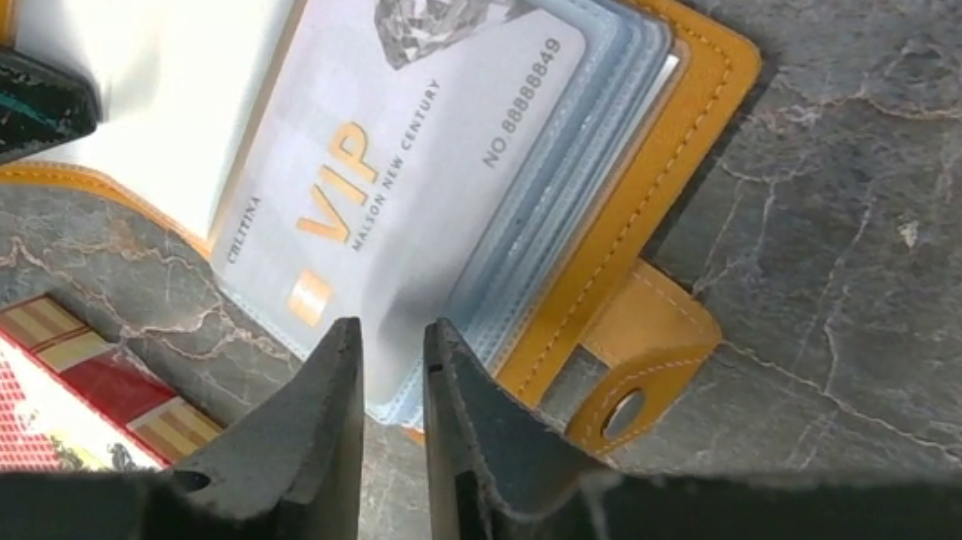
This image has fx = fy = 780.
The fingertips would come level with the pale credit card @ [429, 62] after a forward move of 34 mm.
